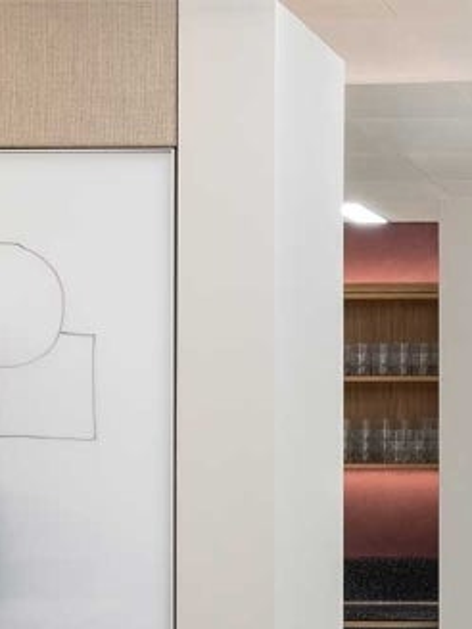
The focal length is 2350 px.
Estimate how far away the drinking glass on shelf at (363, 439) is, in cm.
1098.4
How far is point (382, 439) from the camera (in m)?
10.945
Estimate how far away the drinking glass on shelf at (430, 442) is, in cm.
1089.8
